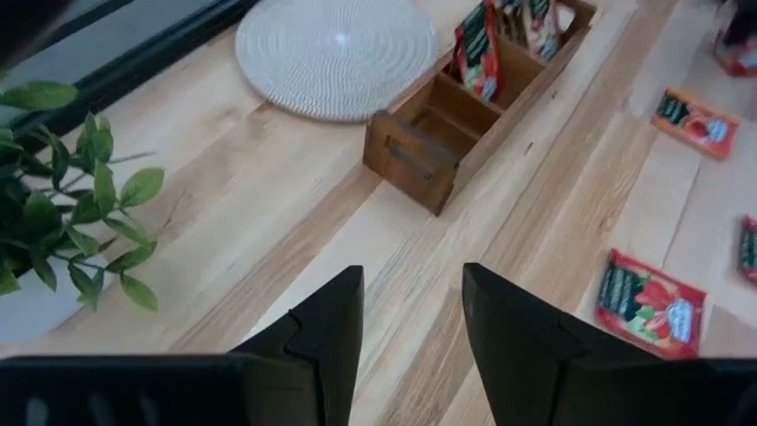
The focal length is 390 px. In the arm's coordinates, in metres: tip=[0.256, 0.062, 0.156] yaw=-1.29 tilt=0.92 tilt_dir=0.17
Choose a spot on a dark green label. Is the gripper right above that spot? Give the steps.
Dark green label: pixel (674, 108)
Where the gripper would land: (362, 378)
Error right in the picture ~ 0.306 m
Error up in the picture ~ 0.253 m
Picture right, in the arm's axes = (cos(yaw), sin(yaw)) = (cos(-1.29), sin(-1.29)) = (0.277, -0.961)
Picture up, in the arm's axes = (-sin(yaw), cos(yaw)) = (0.961, 0.277)
Move = error right * picture right + error up * picture up = 0.306 * (0.277, -0.961) + 0.253 * (0.961, 0.277) = (0.328, -0.224) m
Target = tip + move = (0.256, 0.062) + (0.328, -0.224) = (0.584, -0.162) m
Length of the move = sqrt(0.328**2 + (-0.224)**2) = 0.397 m
Lined up (within 0.02 m)? 0.397 >= 0.02, so no
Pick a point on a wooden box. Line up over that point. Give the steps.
Wooden box: pixel (442, 129)
Where the gripper would land: (362, 378)
Error right in the picture ~ 0.062 m
Error up in the picture ~ 0.198 m
Picture right, in the arm's axes = (cos(yaw), sin(yaw)) = (cos(-1.29), sin(-1.29)) = (0.277, -0.961)
Picture up, in the arm's axes = (-sin(yaw), cos(yaw)) = (0.961, 0.277)
Move = error right * picture right + error up * picture up = 0.062 * (0.277, -0.961) + 0.198 * (0.961, 0.277) = (0.207, -0.005) m
Target = tip + move = (0.256, 0.062) + (0.207, -0.005) = (0.463, 0.057) m
Length of the move = sqrt(0.207**2 + (-0.005)**2) = 0.207 m
Lined up before moving (within 0.02 m)? 0.207 >= 0.02, so no
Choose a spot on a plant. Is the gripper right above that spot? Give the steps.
Plant: pixel (45, 213)
Where the gripper would land: (362, 378)
Error right in the picture ~ -0.166 m
Error up in the picture ~ 0.059 m
Picture right, in the arm's axes = (cos(yaw), sin(yaw)) = (cos(-1.29), sin(-1.29)) = (0.277, -0.961)
Picture up, in the arm's axes = (-sin(yaw), cos(yaw)) = (0.961, 0.277)
Move = error right * picture right + error up * picture up = -0.166 * (0.277, -0.961) + 0.059 * (0.961, 0.277) = (0.011, 0.176) m
Target = tip + move = (0.256, 0.062) + (0.011, 0.176) = (0.267, 0.238) m
Length of the move = sqrt(0.011**2 + 0.176**2) = 0.176 m
Lined up (within 0.02 m)? 0.176 >= 0.02, so no
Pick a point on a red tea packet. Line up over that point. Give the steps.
Red tea packet: pixel (651, 307)
Where the gripper would land: (362, 378)
Error right in the picture ~ 0.211 m
Error up in the picture ~ 0.050 m
Picture right, in the arm's axes = (cos(yaw), sin(yaw)) = (cos(-1.29), sin(-1.29)) = (0.277, -0.961)
Picture up, in the arm's axes = (-sin(yaw), cos(yaw)) = (0.961, 0.277)
Move = error right * picture right + error up * picture up = 0.211 * (0.277, -0.961) + 0.050 * (0.961, 0.277) = (0.106, -0.189) m
Target = tip + move = (0.256, 0.062) + (0.106, -0.189) = (0.362, -0.127) m
Length of the move = sqrt(0.106**2 + (-0.189)**2) = 0.217 m
Lined up before moving (within 0.02 m)? 0.217 >= 0.02, so no
